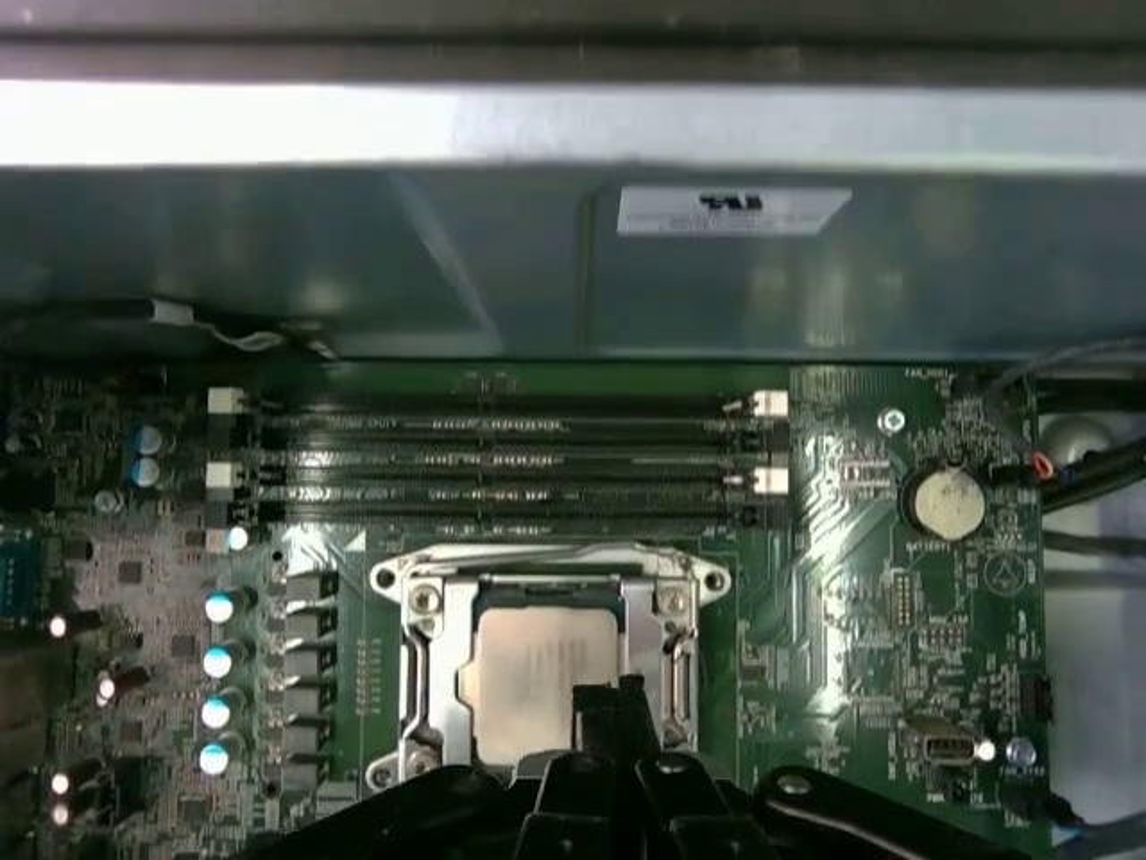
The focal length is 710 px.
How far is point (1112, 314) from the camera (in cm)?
15.4
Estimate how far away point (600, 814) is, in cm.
9.3
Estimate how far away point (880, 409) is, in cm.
20.7
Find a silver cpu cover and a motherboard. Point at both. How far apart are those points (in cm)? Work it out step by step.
Silver cpu cover: pixel (511, 626), depth: about 19.5 cm
Motherboard: pixel (244, 547), depth: about 20.4 cm
Gap in the image plane: about 8.0 cm
Depth gap = 20.4 - 19.5 = 0.9 cm
Straight-line distance = sqrt(gap in the image plane^2 + depth gap^2) = sqrt(8.0^2 + 0.9^2) = 8.1 cm
